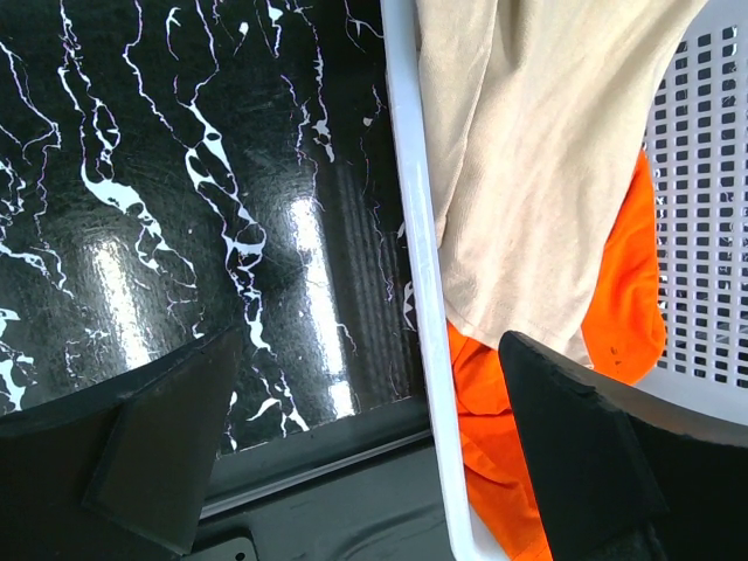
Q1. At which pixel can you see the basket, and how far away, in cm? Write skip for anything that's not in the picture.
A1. <409, 234>, 21.0 cm

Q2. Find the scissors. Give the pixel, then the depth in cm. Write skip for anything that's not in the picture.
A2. skip

